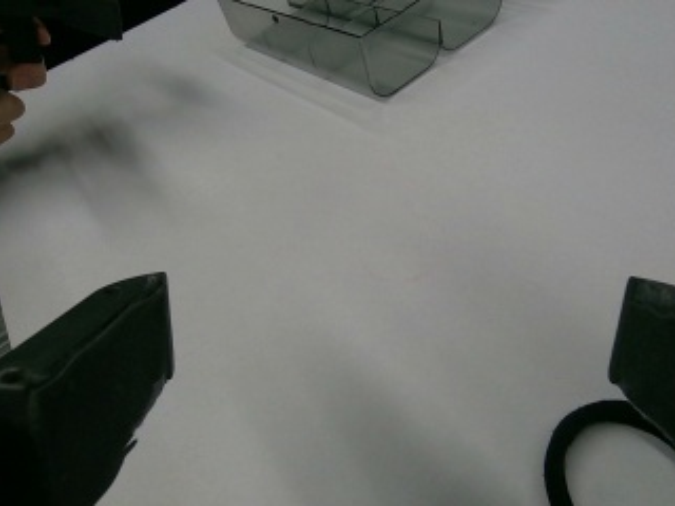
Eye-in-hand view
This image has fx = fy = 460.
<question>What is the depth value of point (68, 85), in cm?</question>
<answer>The camera is 46.5 centimeters from point (68, 85).</answer>
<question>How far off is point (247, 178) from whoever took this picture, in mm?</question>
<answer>Roughly 273 millimeters from the viewpoint.</answer>
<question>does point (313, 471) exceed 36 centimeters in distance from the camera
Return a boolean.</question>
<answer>False</answer>
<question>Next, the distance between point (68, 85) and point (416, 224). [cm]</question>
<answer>Somewhere around 42.9 centimeters.</answer>
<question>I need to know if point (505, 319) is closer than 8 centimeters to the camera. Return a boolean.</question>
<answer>False</answer>
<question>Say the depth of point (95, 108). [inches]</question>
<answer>16.0 inches from the camera.</answer>
